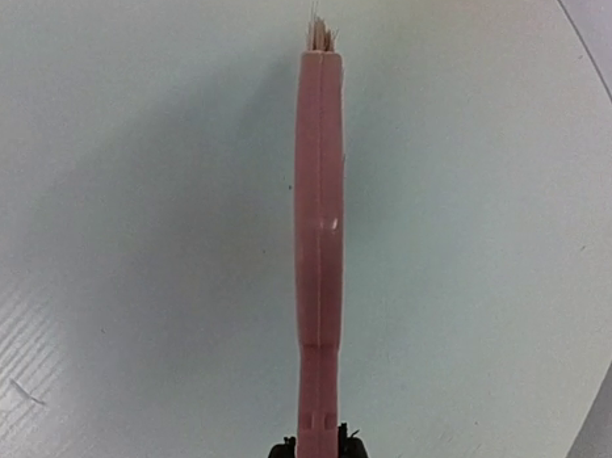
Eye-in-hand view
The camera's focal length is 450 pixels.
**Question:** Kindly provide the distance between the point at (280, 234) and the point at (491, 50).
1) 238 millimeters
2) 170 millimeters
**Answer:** 1)

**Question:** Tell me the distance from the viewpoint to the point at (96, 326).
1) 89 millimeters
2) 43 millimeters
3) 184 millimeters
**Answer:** 3)

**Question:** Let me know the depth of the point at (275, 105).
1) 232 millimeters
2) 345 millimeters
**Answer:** 1)

